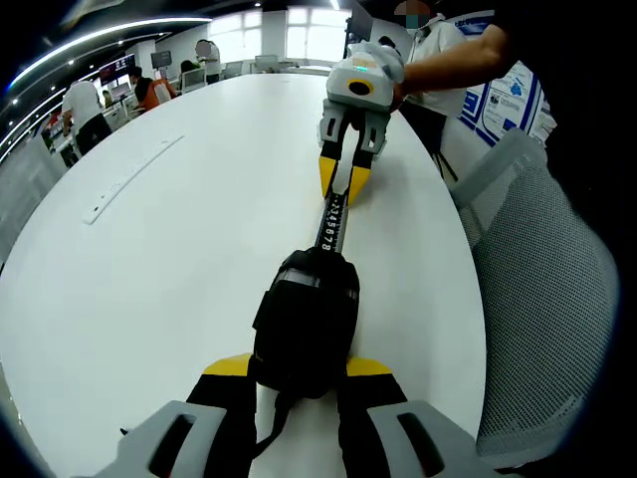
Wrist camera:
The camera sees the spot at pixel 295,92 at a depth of 64.7cm.
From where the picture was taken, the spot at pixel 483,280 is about 24.7cm away.
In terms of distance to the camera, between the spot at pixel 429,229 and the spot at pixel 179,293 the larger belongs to the spot at pixel 429,229.
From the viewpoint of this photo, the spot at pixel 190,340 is 14.8cm away.
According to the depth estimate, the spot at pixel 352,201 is 25.7cm from the camera.
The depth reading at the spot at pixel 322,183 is 24.9cm.
